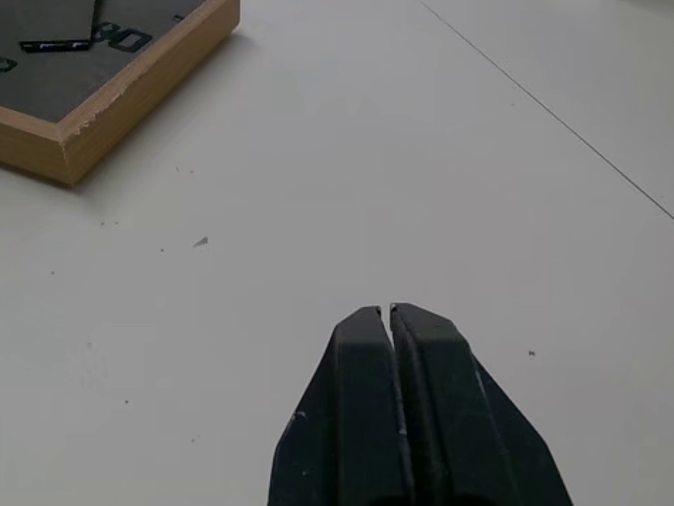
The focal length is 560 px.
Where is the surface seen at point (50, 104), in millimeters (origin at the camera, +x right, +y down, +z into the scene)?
(-106, -55, 205)

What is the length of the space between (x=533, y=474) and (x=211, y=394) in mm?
112

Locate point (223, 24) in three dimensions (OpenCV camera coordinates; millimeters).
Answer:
(-58, -117, 288)

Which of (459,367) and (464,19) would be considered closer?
(459,367)

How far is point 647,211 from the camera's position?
259 mm

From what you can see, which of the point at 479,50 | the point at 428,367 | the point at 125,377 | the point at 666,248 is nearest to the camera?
the point at 428,367

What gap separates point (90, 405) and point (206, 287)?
0.169ft

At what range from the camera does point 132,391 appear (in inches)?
6.06

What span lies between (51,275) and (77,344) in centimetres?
3.0

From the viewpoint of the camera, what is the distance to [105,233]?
0.629 feet

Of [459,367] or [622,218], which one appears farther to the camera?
[622,218]

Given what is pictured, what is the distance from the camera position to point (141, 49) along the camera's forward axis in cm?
24.1

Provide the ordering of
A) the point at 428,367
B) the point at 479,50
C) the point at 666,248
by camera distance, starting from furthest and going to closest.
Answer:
the point at 479,50
the point at 666,248
the point at 428,367

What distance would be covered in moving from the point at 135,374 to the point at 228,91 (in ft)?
0.509

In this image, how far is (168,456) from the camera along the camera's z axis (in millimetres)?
142

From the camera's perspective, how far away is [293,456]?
63mm

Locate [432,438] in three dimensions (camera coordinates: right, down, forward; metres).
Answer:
(0.011, 0.021, 0.063)

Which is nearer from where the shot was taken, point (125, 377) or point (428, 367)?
point (428, 367)

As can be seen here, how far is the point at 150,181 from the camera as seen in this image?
21.3 centimetres

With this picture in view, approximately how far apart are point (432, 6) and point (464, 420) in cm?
37.7

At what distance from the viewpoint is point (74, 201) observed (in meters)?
0.200

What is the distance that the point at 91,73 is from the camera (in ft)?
0.733

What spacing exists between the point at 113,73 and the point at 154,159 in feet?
0.130
